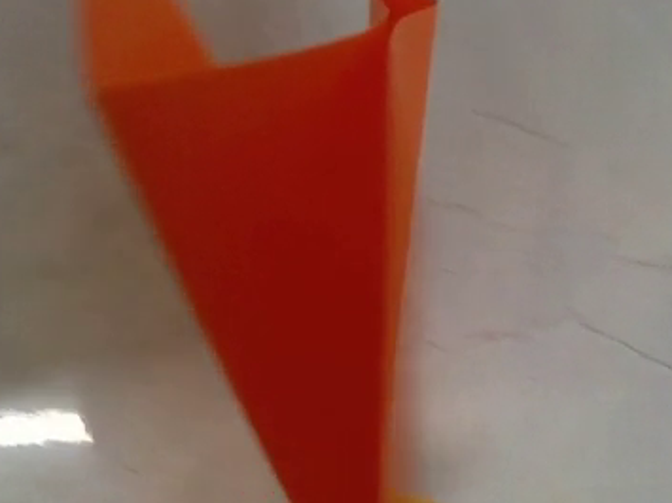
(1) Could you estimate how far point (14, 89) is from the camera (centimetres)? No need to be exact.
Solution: ~10 cm.
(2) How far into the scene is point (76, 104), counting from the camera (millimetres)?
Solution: ~100 mm.
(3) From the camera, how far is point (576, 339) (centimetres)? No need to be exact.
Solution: ~16 cm.
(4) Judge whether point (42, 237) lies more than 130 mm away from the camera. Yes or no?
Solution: No.
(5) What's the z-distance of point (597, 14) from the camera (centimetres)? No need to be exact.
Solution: ~13 cm.
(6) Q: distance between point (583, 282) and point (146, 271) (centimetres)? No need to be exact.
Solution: ~9 cm.
